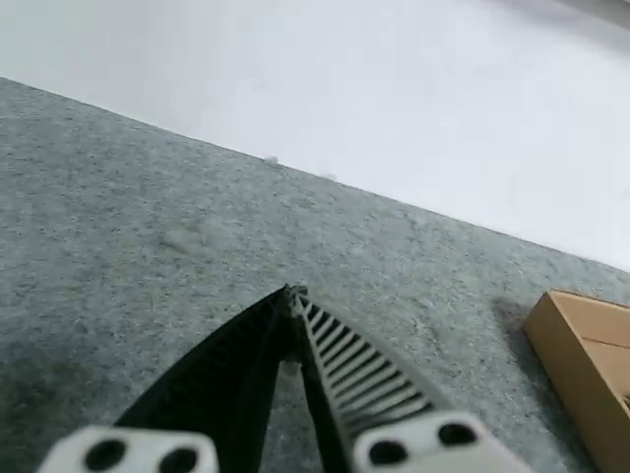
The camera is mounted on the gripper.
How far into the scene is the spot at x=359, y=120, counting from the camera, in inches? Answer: Around 17.0in
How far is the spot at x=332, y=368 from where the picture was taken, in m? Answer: Around 0.096m
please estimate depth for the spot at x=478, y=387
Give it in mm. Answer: Around 293mm
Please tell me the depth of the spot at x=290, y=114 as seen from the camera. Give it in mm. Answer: Around 430mm
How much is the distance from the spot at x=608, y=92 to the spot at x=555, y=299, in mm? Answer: Around 212mm
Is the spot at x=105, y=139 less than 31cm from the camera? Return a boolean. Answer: False
